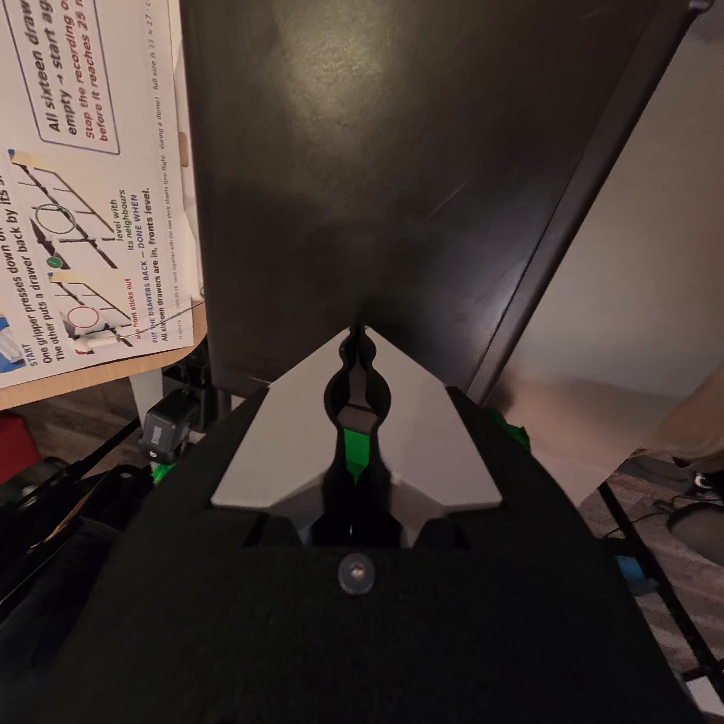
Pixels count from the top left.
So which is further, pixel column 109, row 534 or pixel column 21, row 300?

Pixel column 109, row 534

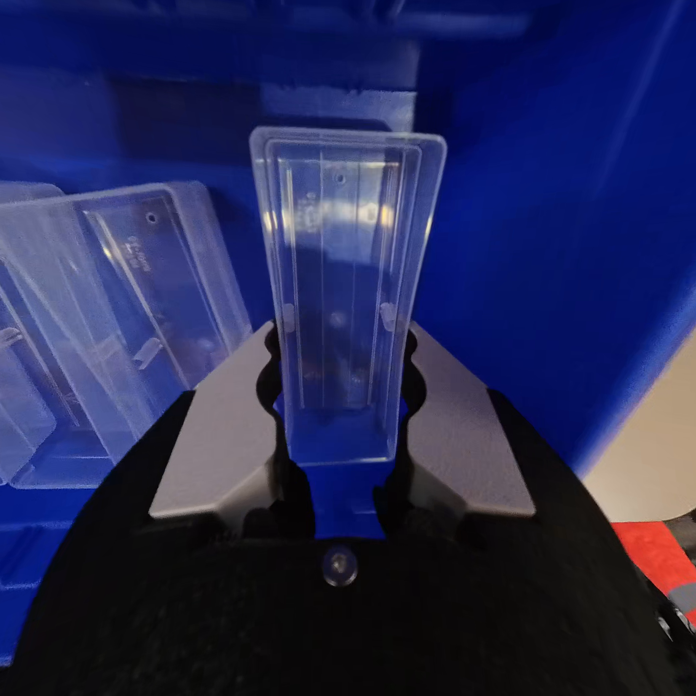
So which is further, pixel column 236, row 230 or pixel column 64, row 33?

Pixel column 236, row 230

